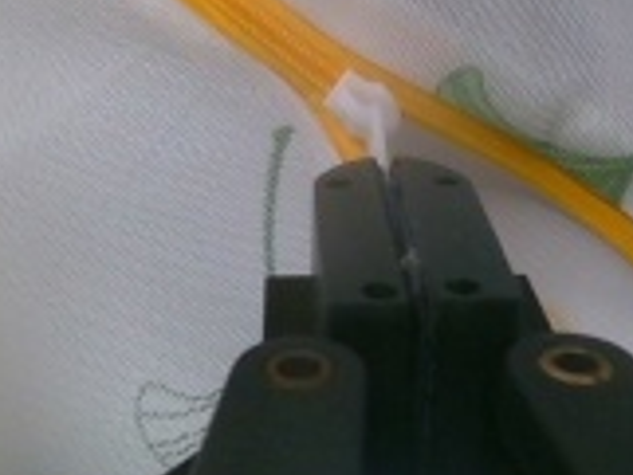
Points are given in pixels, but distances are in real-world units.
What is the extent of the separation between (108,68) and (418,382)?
11.5cm

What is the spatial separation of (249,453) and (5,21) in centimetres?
14.8

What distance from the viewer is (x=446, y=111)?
132mm

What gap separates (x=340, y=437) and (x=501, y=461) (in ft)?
0.07

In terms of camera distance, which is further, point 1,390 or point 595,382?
point 1,390

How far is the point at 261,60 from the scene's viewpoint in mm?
160

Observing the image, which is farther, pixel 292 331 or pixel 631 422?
pixel 292 331

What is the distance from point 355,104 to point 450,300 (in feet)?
0.22

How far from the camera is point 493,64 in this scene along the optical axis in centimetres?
13.7

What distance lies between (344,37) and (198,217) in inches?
1.66

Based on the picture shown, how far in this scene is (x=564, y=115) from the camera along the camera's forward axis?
0.13 m

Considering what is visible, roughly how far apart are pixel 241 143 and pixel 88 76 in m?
0.04

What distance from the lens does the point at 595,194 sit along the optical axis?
0.13 meters

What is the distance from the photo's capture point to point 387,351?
0.08m

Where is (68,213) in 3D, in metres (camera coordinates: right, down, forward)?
(-0.049, -0.005, 0.168)

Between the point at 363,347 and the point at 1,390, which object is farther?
the point at 1,390

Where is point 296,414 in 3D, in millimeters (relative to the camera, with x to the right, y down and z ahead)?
(-1, 14, 67)

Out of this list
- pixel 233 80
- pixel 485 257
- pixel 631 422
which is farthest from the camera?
pixel 233 80

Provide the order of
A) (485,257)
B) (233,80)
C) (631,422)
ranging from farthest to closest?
(233,80) > (485,257) > (631,422)

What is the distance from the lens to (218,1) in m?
0.16

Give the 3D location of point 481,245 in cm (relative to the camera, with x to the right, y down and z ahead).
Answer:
(1.7, 0.1, 8.8)

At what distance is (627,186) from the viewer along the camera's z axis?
0.13 meters

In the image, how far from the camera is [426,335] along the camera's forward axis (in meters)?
0.08
